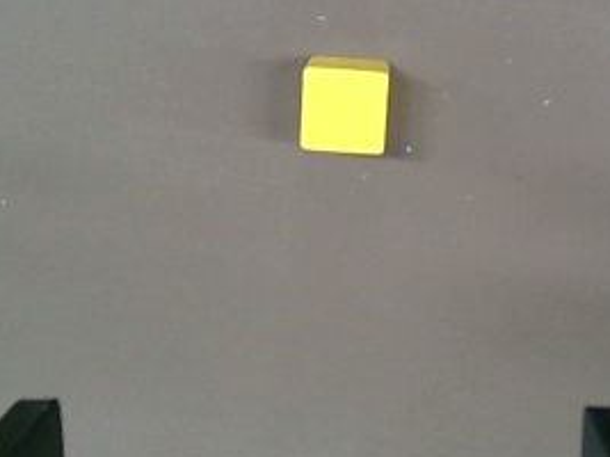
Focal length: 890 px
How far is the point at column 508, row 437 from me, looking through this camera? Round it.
approx. 63 cm
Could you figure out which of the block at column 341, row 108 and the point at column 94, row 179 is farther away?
the point at column 94, row 179
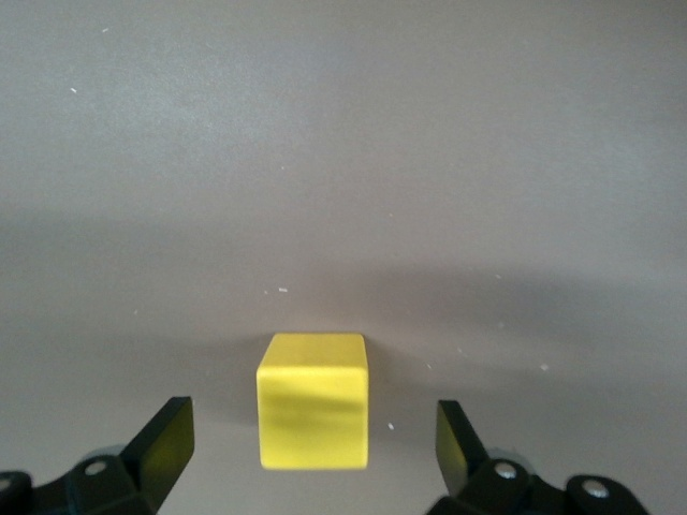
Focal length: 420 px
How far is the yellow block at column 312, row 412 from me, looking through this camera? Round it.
approx. 19 cm
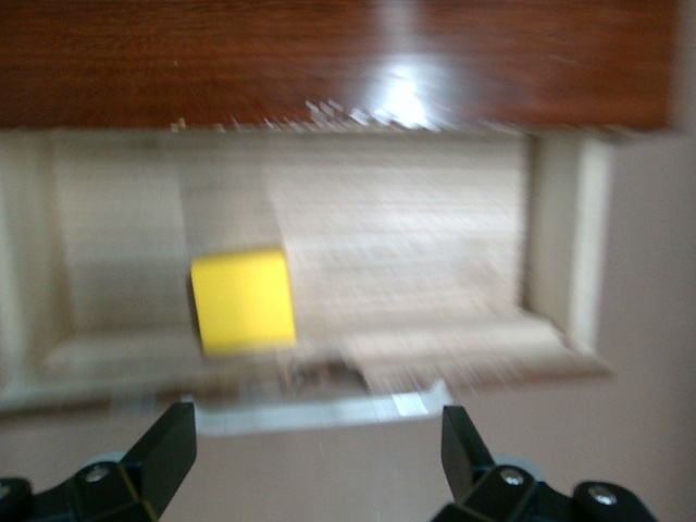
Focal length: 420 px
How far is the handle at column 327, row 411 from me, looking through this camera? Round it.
approx. 24 cm
